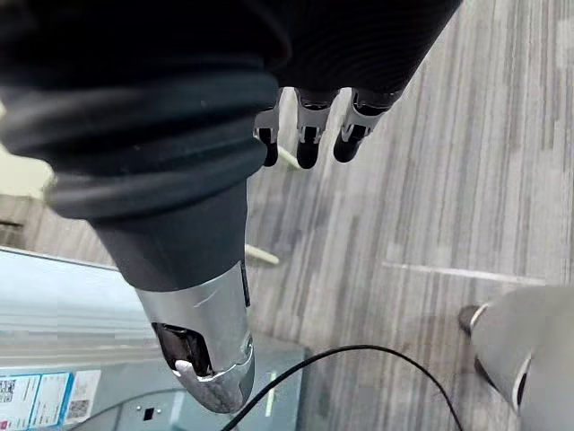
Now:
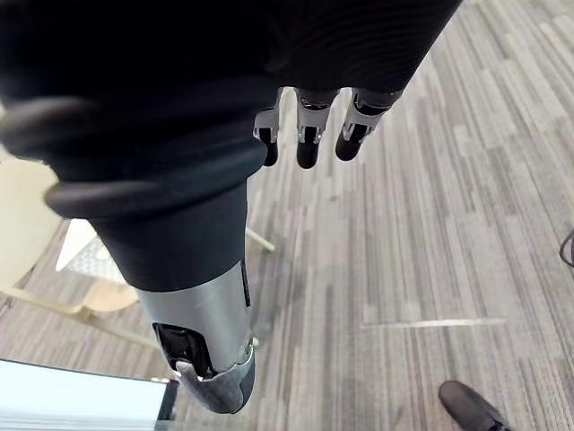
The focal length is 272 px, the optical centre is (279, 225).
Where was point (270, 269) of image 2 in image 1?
[295, 189]
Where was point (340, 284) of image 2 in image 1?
[367, 216]
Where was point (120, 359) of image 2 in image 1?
hidden
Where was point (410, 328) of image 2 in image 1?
[434, 273]
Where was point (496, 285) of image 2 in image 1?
[548, 244]
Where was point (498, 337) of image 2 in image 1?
[531, 297]
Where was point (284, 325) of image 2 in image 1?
[304, 249]
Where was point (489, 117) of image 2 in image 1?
out of view
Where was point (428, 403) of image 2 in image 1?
[435, 346]
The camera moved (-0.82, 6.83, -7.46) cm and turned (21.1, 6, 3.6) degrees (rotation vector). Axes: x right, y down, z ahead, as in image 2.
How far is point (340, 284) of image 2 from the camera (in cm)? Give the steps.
Match in image 1: (367, 216)
Lens distortion: small
Without the rotation = (367, 216) rotated by (-21.1, -6, -3.6) degrees = (342, 314)
Parallax in y = 314 - 284 = 30 px
Pixels from centre = 314 - 225 = 89 px
Depth = (focal length × move down - pixels from centre × move ahead) / parallax = (272 × 6.83 - 89 × (-7.46)) / 30 = (1857.76 - (-663.94)) / 30 = 2521.7 / 30 = 84.1 cm
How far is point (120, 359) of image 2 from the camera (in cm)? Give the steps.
Match in image 1: hidden, so can't triangulate
Estimated depth ≈ 124.6 cm
